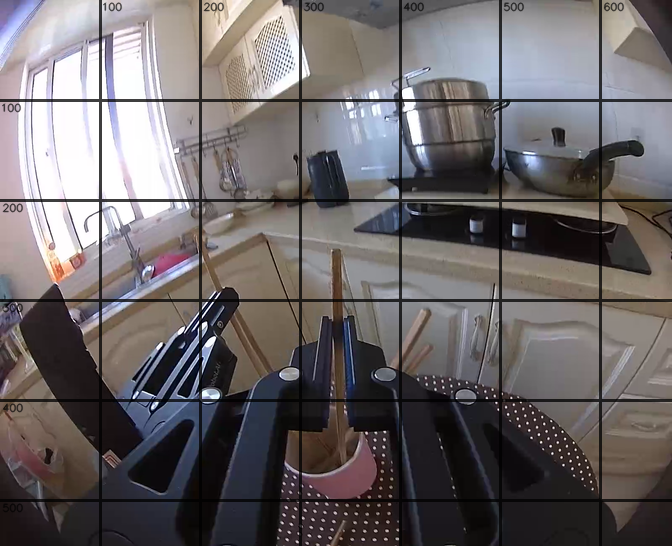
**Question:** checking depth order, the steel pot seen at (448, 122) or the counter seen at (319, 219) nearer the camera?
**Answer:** The steel pot is closer to the camera.

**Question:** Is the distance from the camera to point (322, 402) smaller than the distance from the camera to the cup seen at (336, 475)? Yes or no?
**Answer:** yes

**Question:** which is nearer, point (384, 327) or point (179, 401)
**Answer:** Point (179, 401).

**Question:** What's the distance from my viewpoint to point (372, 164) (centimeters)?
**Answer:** Roughly 120.8 centimeters from the viewpoint.

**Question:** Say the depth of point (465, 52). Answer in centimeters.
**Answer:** Point (465, 52) sits about 62.9 centimeters away.

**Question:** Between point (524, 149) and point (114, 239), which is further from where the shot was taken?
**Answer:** That's point (114, 239).

